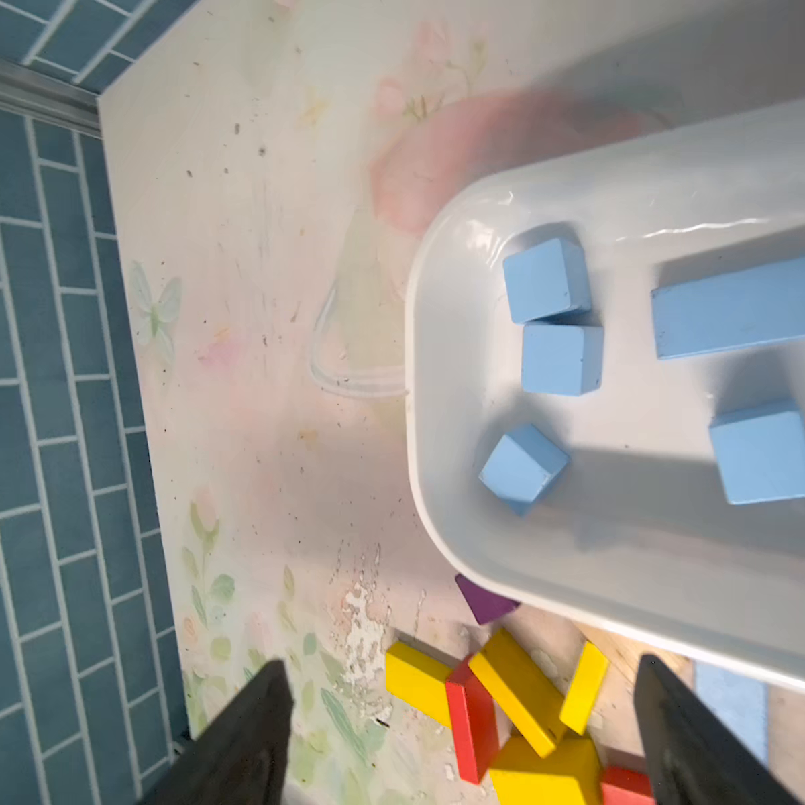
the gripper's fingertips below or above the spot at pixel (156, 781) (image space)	above
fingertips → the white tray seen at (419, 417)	132mm
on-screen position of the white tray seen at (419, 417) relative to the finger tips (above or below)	above
